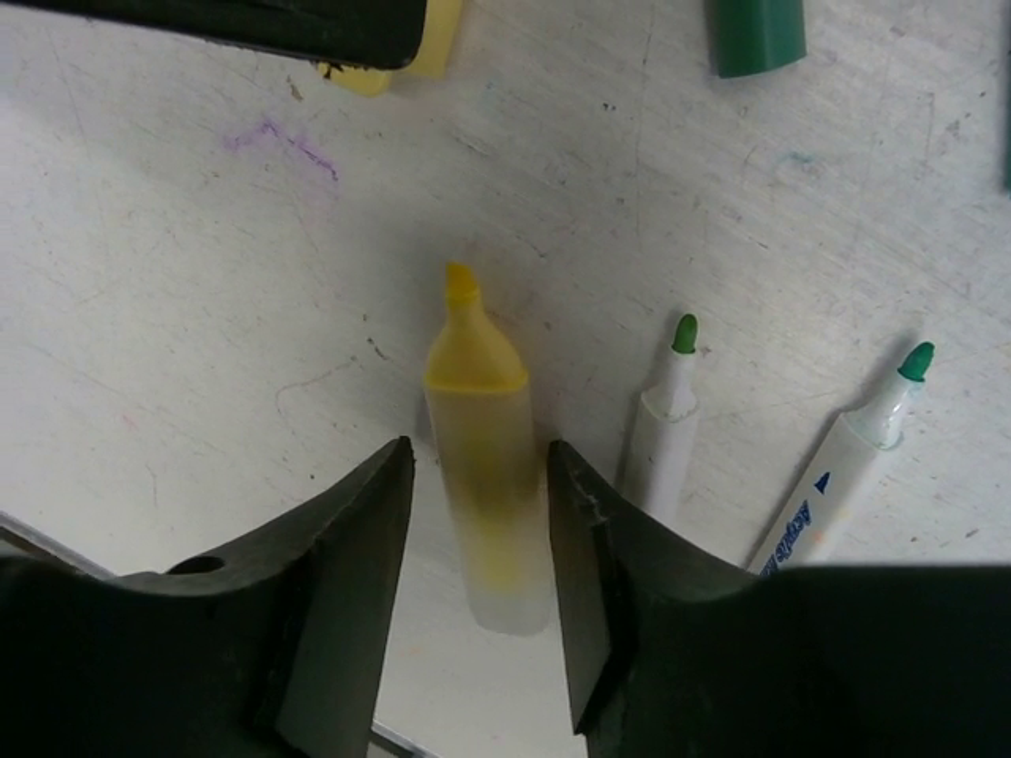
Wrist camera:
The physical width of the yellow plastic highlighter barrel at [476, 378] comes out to 0.022 m.
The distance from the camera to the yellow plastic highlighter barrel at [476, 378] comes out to 0.129 m.
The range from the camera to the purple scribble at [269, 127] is 0.127 m.
